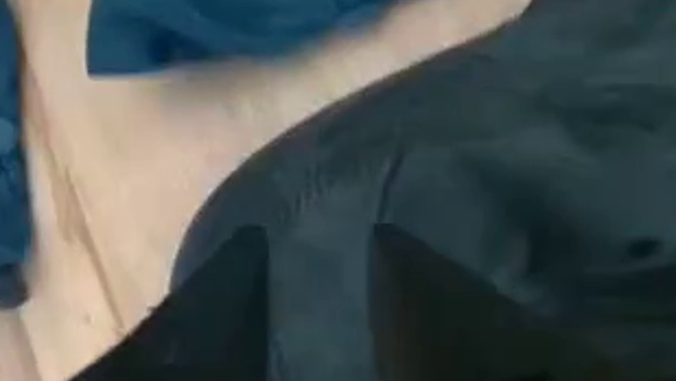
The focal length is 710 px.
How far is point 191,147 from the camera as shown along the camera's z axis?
26.9 cm

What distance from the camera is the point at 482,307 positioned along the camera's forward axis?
3.06 inches

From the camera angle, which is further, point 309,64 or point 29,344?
point 29,344

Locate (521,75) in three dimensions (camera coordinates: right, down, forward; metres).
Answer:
(0.050, -0.032, 0.204)

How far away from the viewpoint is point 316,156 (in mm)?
210

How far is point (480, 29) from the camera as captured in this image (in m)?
0.24

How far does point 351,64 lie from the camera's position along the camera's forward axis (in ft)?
0.82

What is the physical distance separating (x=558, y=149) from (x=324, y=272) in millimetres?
69

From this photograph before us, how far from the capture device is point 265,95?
26.0 centimetres

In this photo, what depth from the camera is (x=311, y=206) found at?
20.5 cm

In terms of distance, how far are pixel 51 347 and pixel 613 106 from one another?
0.755ft

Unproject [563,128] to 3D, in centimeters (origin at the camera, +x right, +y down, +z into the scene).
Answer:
(5.6, -1.6, 18.6)

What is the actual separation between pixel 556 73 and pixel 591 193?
1.43 inches

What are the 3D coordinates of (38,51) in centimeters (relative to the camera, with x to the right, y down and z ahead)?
(-13.0, -6.0, 28.9)

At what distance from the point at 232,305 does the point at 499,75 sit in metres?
0.15

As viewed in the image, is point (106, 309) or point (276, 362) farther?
point (106, 309)

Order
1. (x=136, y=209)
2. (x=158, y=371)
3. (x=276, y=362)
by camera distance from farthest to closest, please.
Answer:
(x=136, y=209), (x=276, y=362), (x=158, y=371)

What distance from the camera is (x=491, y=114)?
195 mm

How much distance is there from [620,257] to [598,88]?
4.5cm

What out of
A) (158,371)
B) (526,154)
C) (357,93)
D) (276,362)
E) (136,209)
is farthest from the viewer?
(136,209)

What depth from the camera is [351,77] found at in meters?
0.25

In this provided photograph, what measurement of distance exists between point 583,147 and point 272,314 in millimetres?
94

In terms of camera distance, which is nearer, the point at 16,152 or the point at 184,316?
the point at 184,316
